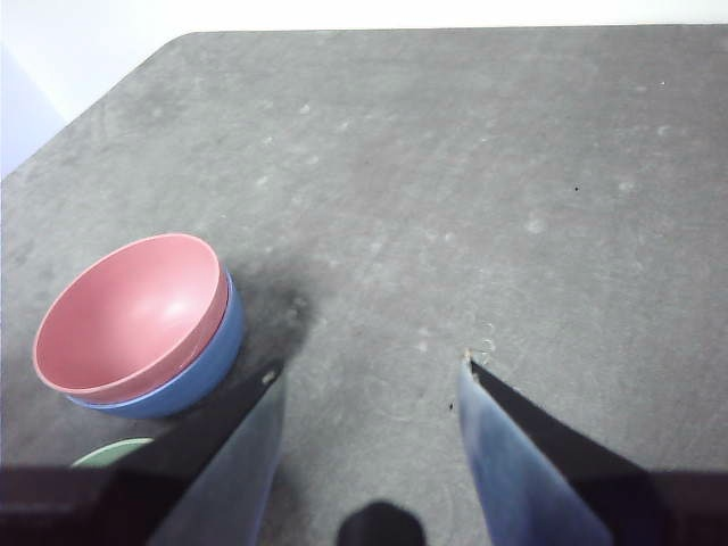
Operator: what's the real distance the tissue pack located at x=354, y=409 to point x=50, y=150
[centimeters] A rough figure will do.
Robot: Not in view
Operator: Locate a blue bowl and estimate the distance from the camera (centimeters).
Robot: x=196, y=369, 36 cm
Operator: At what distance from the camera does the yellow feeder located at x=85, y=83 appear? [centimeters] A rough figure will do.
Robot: Not in view
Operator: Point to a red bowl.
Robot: x=131, y=311
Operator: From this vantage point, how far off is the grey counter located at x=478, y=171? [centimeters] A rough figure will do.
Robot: 52
